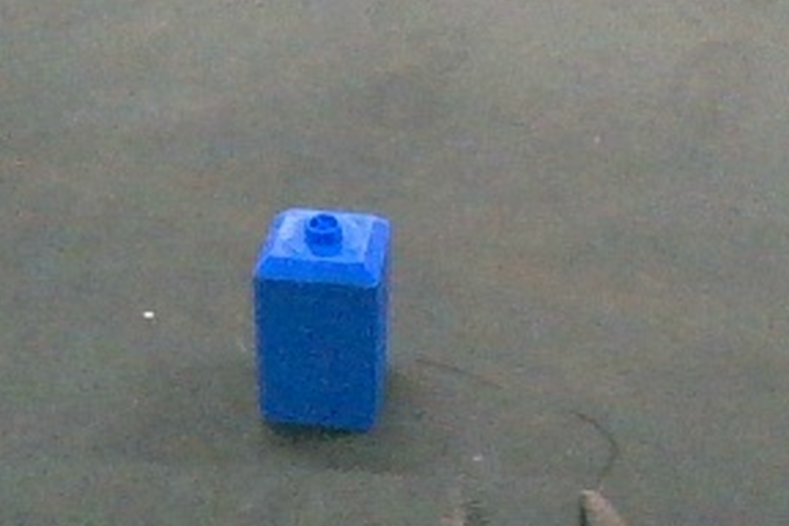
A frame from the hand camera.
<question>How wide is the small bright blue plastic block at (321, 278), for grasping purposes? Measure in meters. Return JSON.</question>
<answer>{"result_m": 0.048}</answer>
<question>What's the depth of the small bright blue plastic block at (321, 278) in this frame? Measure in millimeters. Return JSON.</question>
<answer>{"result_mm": 391}</answer>
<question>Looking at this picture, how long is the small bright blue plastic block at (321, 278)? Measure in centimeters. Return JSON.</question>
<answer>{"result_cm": 8.2}</answer>
